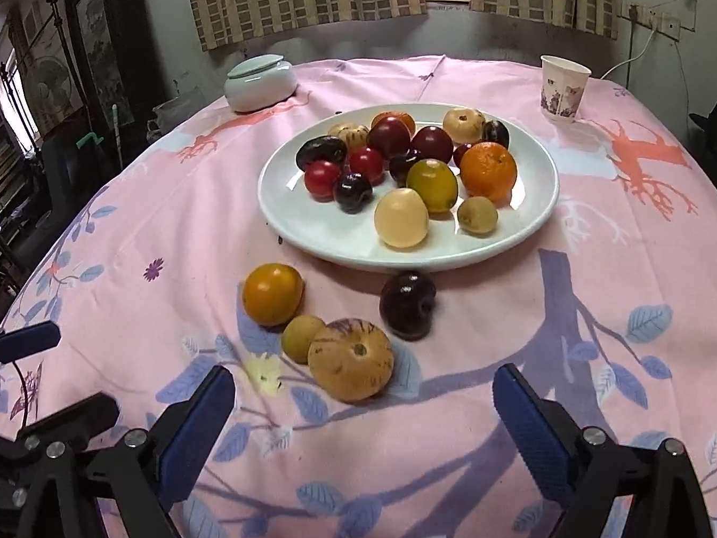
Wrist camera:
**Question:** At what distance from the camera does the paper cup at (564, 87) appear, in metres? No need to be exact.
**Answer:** About 0.31 metres

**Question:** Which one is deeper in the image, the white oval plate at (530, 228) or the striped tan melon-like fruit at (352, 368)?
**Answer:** The white oval plate

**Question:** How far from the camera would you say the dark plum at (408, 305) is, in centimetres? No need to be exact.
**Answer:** About 17 centimetres

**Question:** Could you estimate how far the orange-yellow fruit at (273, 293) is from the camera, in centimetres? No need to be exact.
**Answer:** About 19 centimetres

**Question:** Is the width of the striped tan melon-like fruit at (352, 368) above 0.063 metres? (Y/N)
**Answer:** N

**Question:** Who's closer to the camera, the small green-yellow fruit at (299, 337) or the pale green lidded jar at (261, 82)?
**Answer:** The small green-yellow fruit

